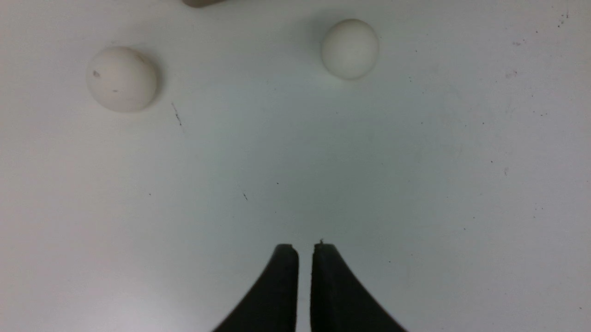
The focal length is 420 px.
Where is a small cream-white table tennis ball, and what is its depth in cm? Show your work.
Pixel: (122, 83)
Edge pixels: (86, 79), (156, 79)
Apparent span = 156 - 86 = 70 px
True span: about 4.2 cm
Depth = focal length * true span / apparent span = 420 * 4.2 / 70 = 25.2 cm
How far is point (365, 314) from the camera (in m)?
0.08
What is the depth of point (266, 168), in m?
0.29
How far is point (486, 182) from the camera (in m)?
0.32
